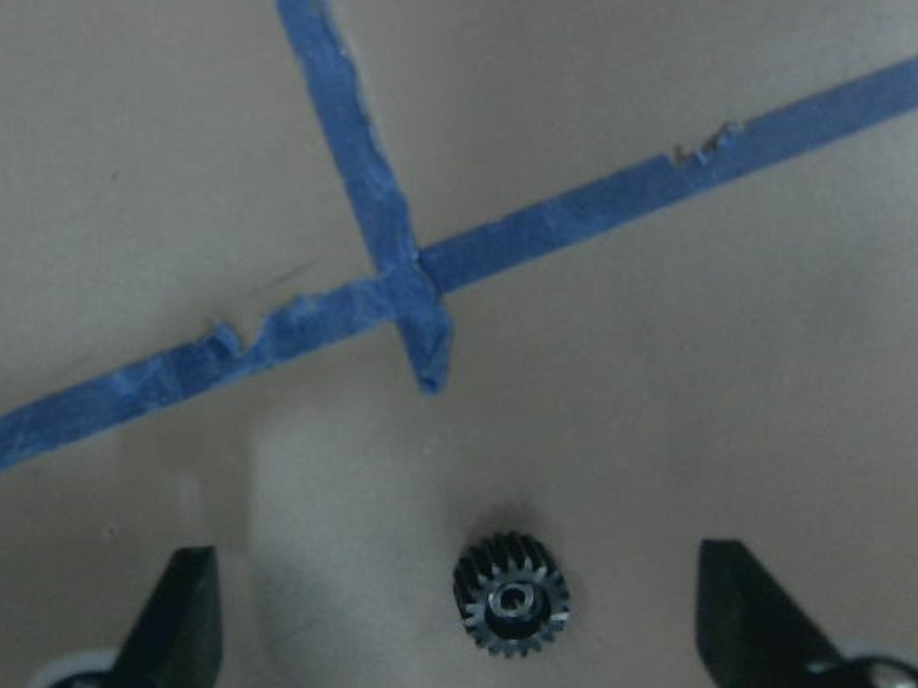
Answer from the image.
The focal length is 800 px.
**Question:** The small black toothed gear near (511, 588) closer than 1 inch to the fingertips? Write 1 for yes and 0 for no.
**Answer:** 1

